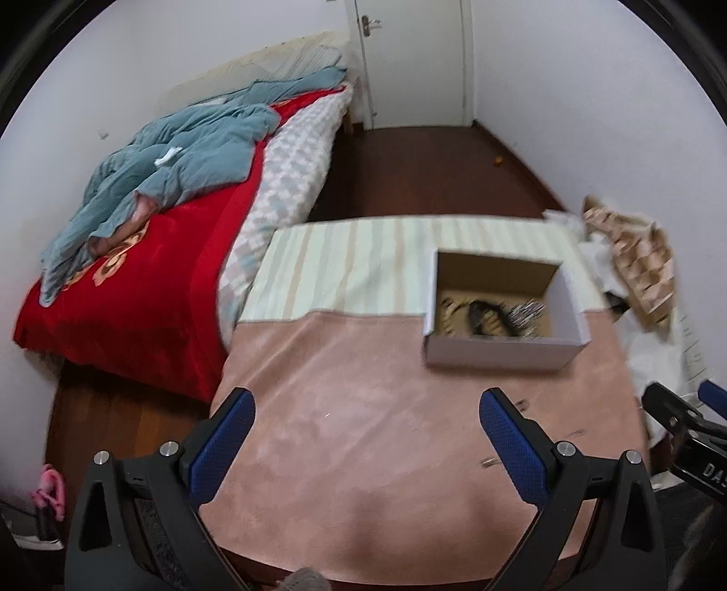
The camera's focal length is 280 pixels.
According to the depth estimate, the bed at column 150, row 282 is 39 centimetres from the camera.
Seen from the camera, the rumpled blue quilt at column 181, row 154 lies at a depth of 59 centimetres.
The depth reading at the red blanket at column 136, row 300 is 39 centimetres.
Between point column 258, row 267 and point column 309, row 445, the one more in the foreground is point column 309, row 445.
